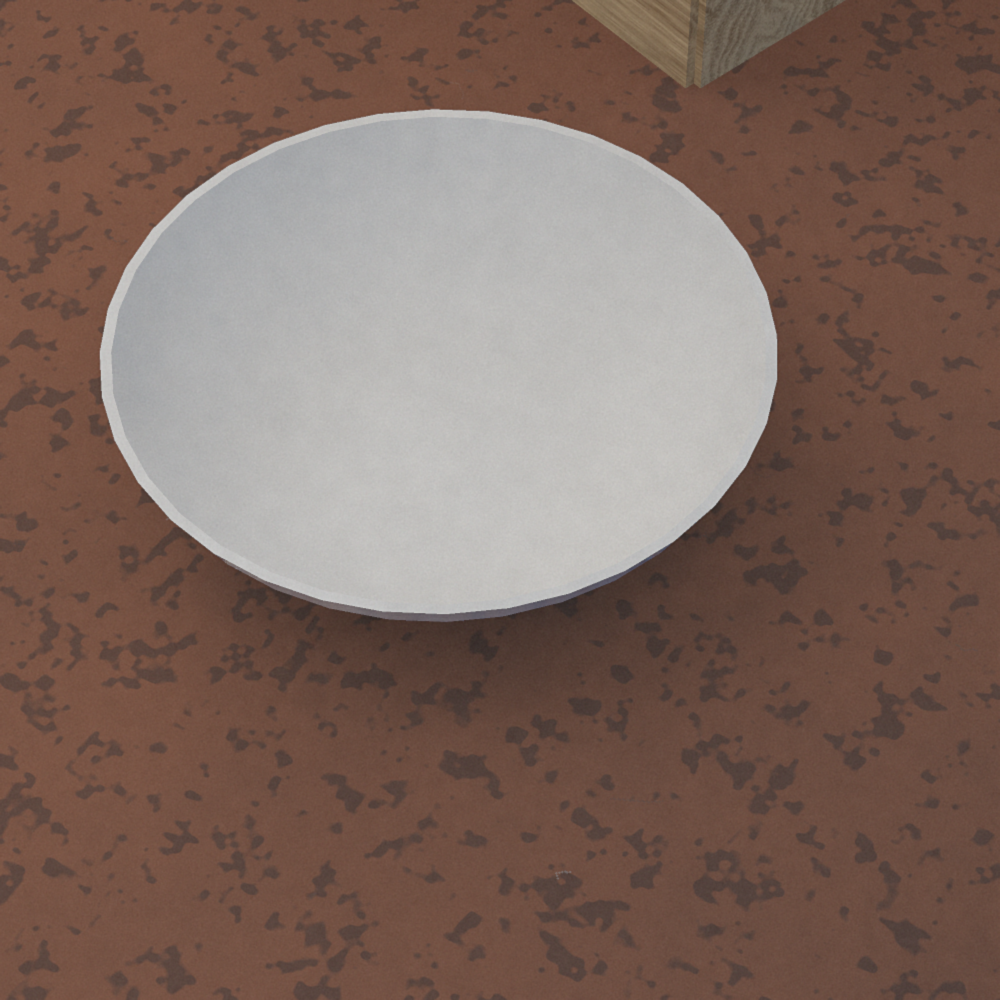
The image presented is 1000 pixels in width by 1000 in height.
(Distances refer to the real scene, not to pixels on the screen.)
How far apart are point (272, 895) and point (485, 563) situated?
0.114 m

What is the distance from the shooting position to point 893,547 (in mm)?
822

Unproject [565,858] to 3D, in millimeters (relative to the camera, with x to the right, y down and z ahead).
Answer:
(16, 90, 759)

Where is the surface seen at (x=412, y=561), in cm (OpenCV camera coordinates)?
(-2.4, 1.7, 81.3)

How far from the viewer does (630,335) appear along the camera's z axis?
855 mm

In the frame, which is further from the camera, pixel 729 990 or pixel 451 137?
pixel 451 137

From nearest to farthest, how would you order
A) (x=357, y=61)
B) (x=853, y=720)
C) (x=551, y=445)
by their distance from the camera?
(x=853, y=720) < (x=551, y=445) < (x=357, y=61)

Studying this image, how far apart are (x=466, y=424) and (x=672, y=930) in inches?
6.66

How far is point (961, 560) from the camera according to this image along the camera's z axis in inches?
32.23

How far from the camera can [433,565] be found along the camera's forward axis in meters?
0.812

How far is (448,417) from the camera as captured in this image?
33.31 inches

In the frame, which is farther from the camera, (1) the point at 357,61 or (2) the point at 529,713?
(1) the point at 357,61

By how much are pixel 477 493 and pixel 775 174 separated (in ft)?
0.511

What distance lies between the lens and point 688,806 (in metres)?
0.769

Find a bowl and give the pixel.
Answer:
(438, 364)

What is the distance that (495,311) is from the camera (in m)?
0.871

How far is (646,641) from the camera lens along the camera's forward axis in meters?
0.802

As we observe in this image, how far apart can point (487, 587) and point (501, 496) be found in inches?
1.44
